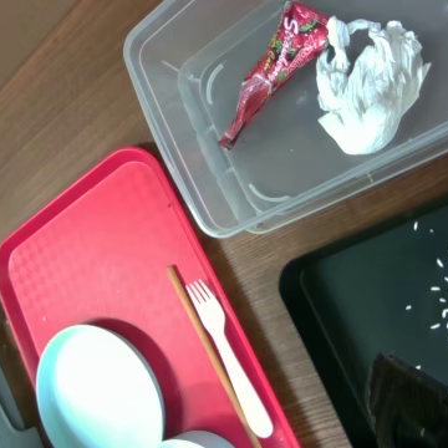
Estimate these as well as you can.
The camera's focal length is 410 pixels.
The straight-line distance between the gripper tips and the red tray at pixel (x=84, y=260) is 0.406 m.
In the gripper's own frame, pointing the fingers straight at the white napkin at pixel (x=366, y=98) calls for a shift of 0.142 m right and 0.031 m up.
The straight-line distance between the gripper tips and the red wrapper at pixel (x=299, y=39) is 0.330 m.
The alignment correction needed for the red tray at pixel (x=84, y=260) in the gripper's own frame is 0.109 m left and 0.172 m down.
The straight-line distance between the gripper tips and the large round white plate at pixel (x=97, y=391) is 0.427 m.
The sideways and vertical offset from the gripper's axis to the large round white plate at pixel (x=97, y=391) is 0.091 m left and 0.309 m down.
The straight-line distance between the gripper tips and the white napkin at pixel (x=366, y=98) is 0.280 m.
